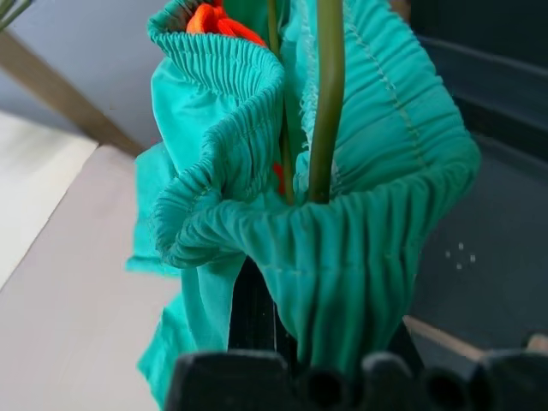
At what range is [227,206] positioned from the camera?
70 millimetres

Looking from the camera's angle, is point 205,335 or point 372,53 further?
point 205,335

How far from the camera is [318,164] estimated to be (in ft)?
0.244

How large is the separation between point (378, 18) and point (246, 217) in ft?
0.194

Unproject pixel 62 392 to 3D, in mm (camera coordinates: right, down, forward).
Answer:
(-194, 173, 306)

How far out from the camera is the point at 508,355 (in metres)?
0.046

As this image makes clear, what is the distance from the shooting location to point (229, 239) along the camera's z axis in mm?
72

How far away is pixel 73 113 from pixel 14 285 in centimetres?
24.7

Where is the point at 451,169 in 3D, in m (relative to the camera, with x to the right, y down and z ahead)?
(0.038, -0.008, 0.072)

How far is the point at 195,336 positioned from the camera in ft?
0.405

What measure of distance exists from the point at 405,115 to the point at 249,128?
42 millimetres

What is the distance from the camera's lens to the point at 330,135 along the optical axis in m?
0.072

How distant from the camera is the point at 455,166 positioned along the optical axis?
7.2 centimetres

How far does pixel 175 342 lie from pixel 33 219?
1.281 feet

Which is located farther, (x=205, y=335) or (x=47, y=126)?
(x=47, y=126)

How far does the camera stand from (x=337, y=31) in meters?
0.065

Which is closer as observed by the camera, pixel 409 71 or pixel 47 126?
pixel 409 71
